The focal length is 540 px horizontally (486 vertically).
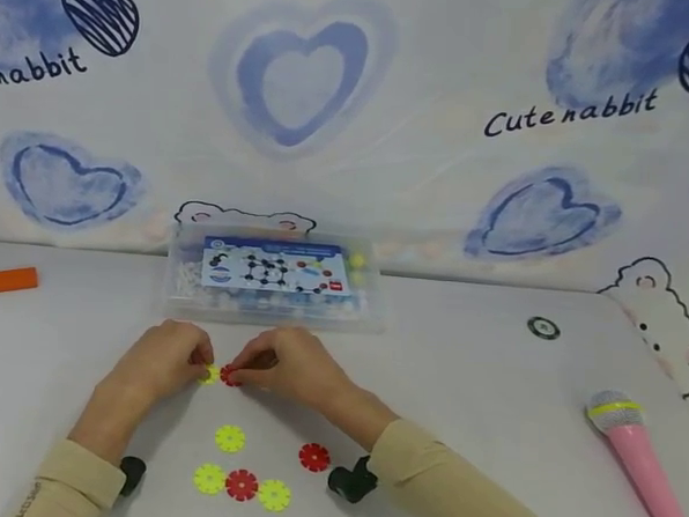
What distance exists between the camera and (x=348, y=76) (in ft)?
1.843

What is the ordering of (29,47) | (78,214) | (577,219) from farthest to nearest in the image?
(577,219)
(78,214)
(29,47)

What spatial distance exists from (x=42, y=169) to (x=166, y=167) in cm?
15.0

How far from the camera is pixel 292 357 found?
0.560 meters

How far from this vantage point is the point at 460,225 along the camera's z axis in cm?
79.5

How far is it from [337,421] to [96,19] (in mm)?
472

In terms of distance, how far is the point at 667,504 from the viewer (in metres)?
0.642

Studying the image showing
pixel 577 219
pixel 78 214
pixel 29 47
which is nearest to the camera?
pixel 29 47

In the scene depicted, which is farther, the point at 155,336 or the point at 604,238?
the point at 604,238

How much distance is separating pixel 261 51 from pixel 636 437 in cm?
60.6

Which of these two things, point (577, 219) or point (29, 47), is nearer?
point (29, 47)

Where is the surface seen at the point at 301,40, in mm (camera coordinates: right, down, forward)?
(-41, -228, 505)

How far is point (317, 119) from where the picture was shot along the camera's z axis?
581 mm

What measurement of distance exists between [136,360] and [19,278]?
27.5cm

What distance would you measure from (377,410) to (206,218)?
1.196 ft

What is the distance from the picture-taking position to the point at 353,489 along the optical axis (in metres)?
0.525

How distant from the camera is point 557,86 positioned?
25.52 inches

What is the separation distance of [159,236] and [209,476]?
36.3 centimetres

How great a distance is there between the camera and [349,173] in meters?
0.671

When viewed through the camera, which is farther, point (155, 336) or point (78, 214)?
point (78, 214)

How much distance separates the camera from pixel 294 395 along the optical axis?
557 millimetres

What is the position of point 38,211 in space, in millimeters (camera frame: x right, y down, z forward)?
(-403, -69, 642)

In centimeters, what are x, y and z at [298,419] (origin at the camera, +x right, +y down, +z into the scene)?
(-5.0, 18.9, 57.6)
